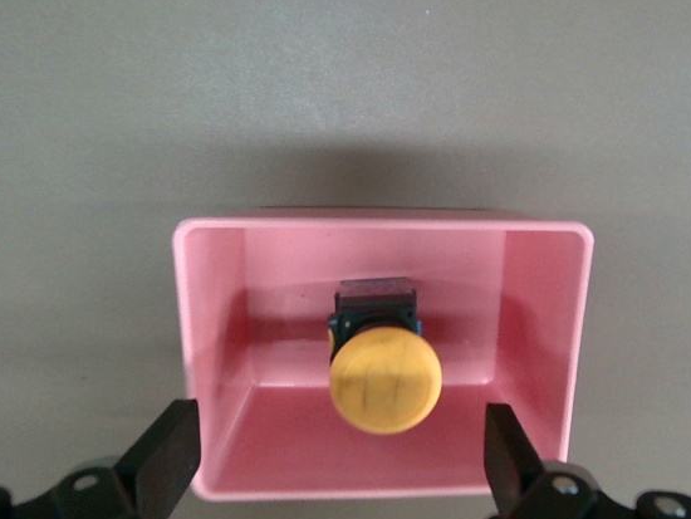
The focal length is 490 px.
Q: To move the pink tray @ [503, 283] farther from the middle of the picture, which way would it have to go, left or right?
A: Right
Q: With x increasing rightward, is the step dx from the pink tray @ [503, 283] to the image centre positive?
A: No
